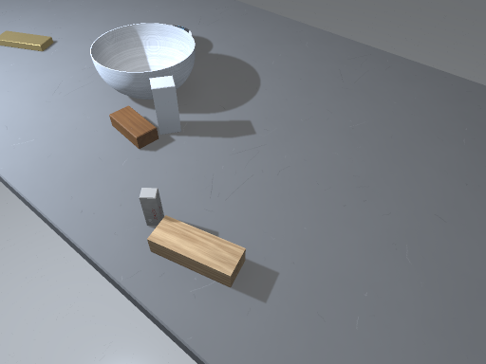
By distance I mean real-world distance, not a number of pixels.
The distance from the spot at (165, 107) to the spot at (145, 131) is 44 mm.
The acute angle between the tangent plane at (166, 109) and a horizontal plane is 90 deg.
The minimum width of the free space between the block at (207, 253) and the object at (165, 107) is 175 mm.
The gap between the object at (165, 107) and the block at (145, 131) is 7 mm.
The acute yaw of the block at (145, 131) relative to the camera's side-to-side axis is 46 deg.
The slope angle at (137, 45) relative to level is 68 deg.
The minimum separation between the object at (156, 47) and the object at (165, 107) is 25 mm.
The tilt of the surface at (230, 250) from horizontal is 0 deg.
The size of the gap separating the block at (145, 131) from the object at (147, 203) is 124 mm.
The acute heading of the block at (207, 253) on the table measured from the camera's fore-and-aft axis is 66 deg.
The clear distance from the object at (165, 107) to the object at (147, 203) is 153 mm.
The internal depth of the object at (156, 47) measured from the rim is 72 mm.
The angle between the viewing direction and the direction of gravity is 43 deg.
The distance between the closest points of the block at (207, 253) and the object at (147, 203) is 8 mm.
